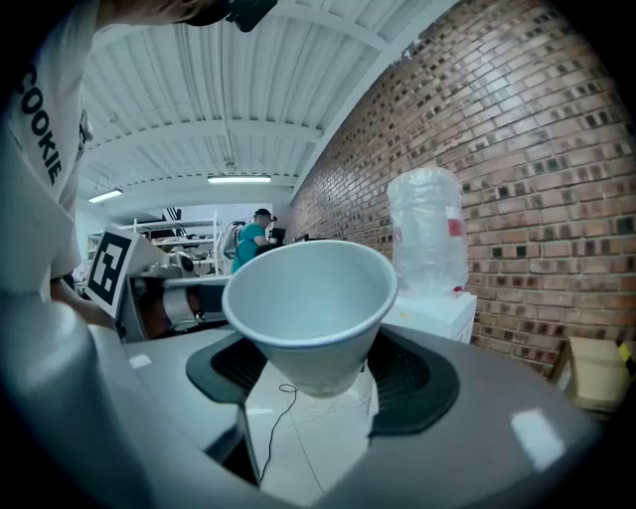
Prompt: Pixel (370, 232) vs pixel (305, 111): is the first one nearer the camera? True or false?
Response: true

Prompt: What's the z-distance of the dispenser near (437, 312) from the camera, in m? Number only.
Response: 0.338

Prompt: Taking 0.7 m as the threshold, is pixel (374, 198) beyond it from the camera? True or false?
Response: true

Prompt: What's the distance to pixel (364, 207) from the camera position, in m? Number only.
Response: 1.191

